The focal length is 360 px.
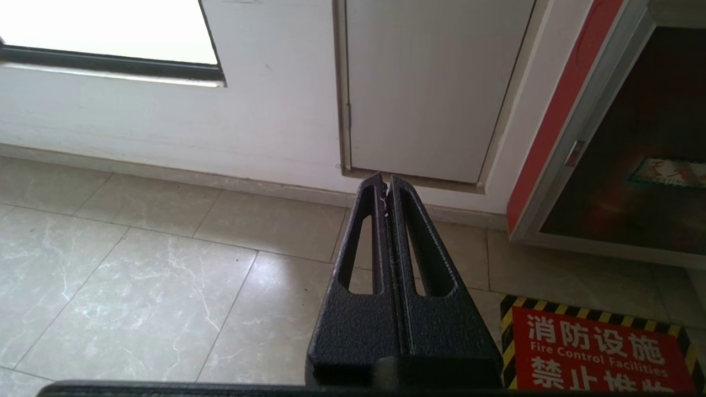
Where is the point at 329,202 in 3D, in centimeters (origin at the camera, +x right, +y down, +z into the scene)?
(-10.4, -0.5, 154.7)

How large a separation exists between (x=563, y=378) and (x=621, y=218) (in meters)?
0.521

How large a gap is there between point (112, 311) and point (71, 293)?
204 mm

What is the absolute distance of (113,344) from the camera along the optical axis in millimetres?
1173

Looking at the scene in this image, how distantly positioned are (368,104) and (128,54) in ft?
3.021

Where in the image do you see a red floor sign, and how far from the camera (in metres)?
(596, 352), 1.125 metres

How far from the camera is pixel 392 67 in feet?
3.655

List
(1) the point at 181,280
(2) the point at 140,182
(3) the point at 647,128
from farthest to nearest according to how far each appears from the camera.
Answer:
(2) the point at 140,182 > (1) the point at 181,280 > (3) the point at 647,128

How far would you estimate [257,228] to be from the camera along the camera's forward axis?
4.845 feet

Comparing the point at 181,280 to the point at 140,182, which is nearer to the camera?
the point at 181,280

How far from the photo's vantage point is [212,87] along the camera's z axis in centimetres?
126.0

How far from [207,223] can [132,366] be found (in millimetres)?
578

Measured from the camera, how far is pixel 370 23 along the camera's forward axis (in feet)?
3.391

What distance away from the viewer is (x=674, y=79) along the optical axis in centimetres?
77.7

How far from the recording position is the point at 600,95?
2.735 ft

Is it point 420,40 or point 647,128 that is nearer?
point 647,128

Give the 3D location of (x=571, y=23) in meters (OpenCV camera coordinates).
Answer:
(0.561, -0.462, 0.905)

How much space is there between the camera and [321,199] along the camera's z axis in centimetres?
154.3
